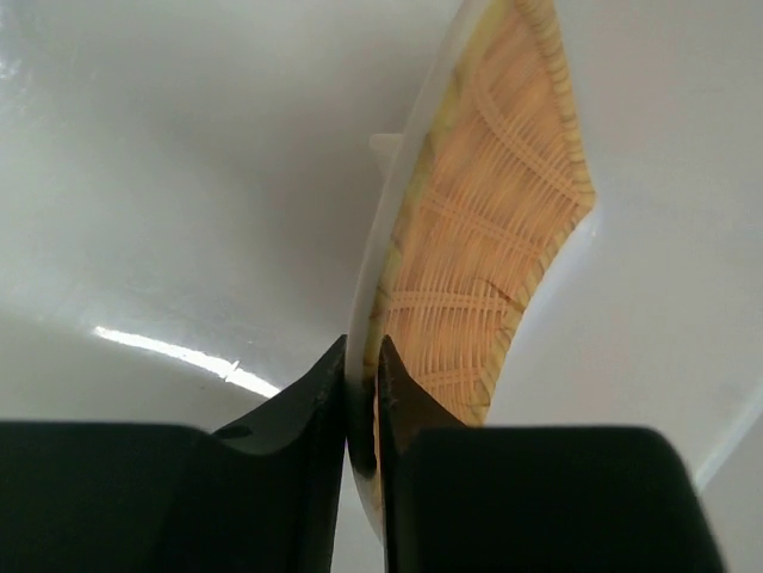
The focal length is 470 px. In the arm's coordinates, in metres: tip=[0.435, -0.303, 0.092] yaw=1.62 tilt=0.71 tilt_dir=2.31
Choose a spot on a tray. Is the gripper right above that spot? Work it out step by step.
Tray: pixel (477, 239)
Where the gripper would land: (275, 265)
Offset right in the picture ≈ 0.066 m
Offset up in the picture ≈ 0.016 m
Picture right, in the arm's axes = (cos(yaw), sin(yaw)) = (cos(1.62), sin(1.62)) = (-0.049, 0.999)
Picture up, in the arm's axes = (-sin(yaw), cos(yaw)) = (-0.999, -0.049)
Move = offset right × picture right + offset up × picture up = 0.066 × (-0.049, 0.999) + 0.016 × (-0.999, -0.049) = (-0.019, 0.065) m
New position = tip + move = (0.435, -0.303) + (-0.019, 0.065) = (0.416, -0.238) m
Length of the move = √((-0.019)² + 0.065²) = 0.068 m
Lined up (within 0.02 m)? 0.068 ≥ 0.02, so no
